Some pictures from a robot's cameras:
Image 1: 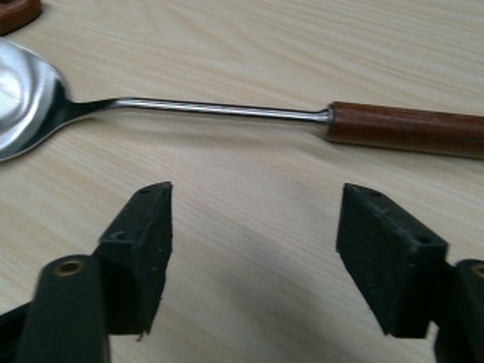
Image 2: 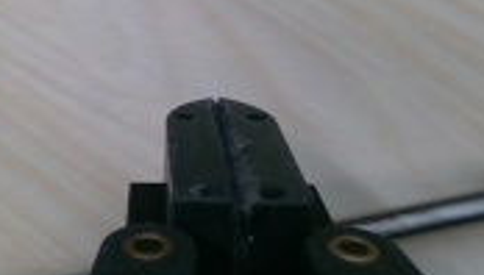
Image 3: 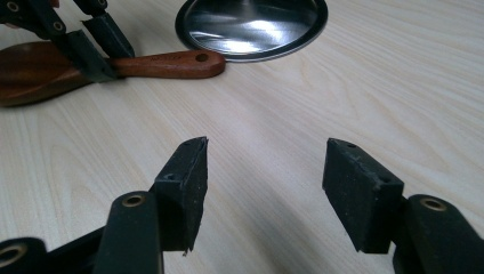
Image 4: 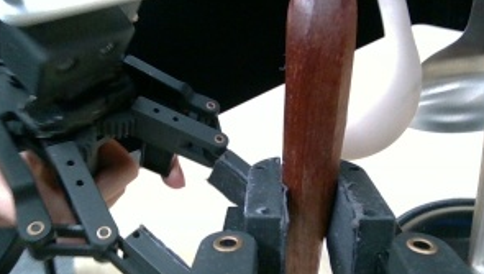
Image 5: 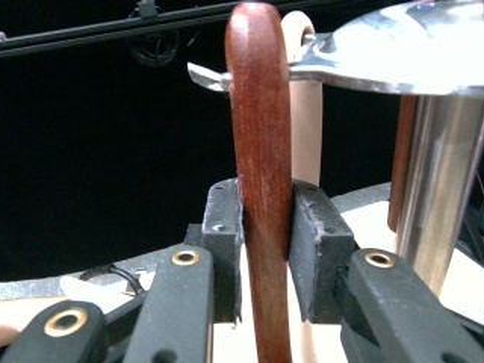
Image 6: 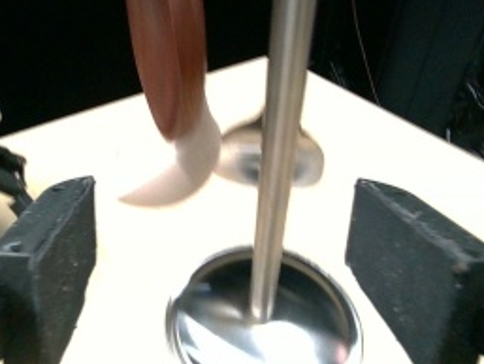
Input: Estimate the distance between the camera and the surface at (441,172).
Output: 0.472 m
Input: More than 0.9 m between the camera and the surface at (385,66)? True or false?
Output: true
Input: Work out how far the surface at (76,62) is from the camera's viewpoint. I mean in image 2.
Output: 0.144 m
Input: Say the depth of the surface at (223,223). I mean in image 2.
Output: 0.075 m
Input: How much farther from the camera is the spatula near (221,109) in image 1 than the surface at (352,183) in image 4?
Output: 0.071 m
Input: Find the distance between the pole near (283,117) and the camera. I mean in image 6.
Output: 0.201 m
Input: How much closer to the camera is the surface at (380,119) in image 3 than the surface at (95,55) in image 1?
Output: 0.026 m
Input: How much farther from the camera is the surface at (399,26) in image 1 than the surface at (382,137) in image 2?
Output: 0.057 m
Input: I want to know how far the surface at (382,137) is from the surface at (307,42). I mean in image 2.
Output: 0.029 m
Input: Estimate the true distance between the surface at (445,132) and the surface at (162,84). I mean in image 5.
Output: 1.050 m
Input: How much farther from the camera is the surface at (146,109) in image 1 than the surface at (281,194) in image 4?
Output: 0.074 m
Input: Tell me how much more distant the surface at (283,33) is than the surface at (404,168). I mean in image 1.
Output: 0.049 m
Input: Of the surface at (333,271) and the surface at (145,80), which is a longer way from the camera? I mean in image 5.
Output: the surface at (145,80)
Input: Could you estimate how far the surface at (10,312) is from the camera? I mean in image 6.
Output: 0.064 m
